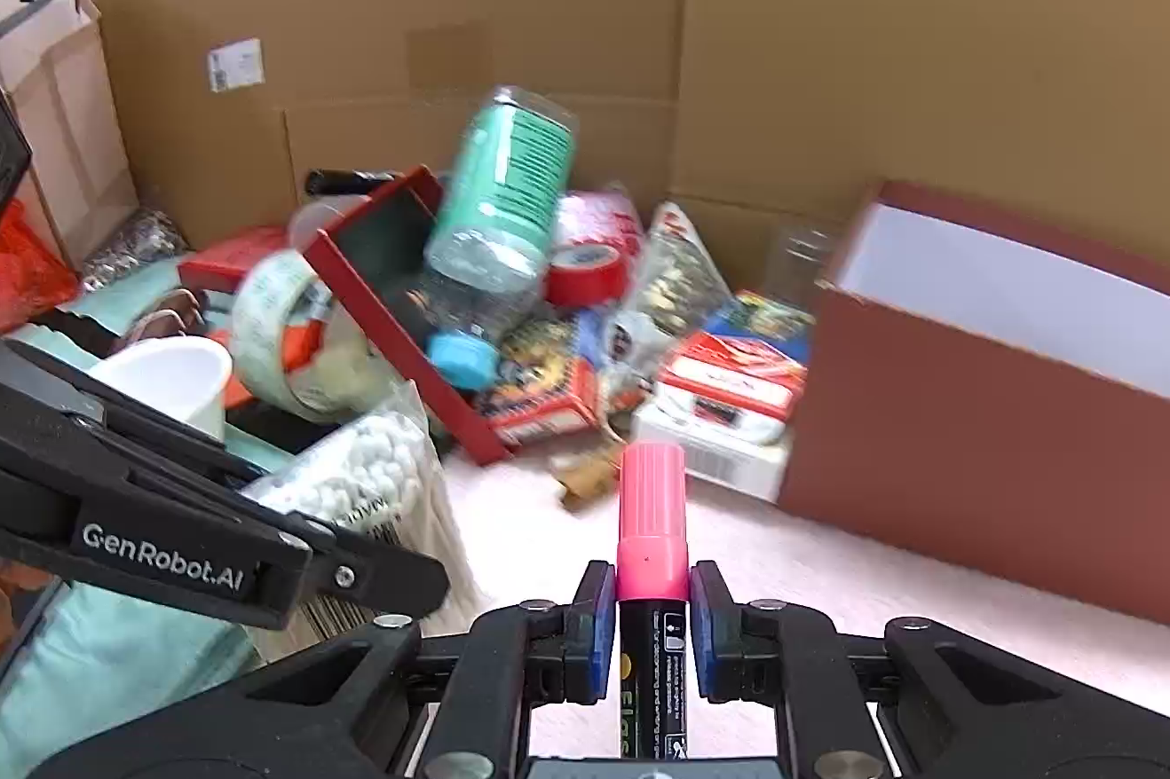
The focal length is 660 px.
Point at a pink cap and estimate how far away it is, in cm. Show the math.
Pixel: (653, 524)
Opposite edges: (619, 521), (685, 520)
Size in pixels = √((685 − 619)² + (521 − 520)²) = 66 px
Actual size ≈ 1.4 cm
Depth = focal length × actual size ÷ size in pixels = 660 × 1.4 ÷ 66 = 14.0 cm
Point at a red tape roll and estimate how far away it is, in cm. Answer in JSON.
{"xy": [588, 272], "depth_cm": 31.1}
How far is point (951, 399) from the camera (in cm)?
21.5
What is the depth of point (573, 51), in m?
0.371
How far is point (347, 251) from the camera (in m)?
0.261
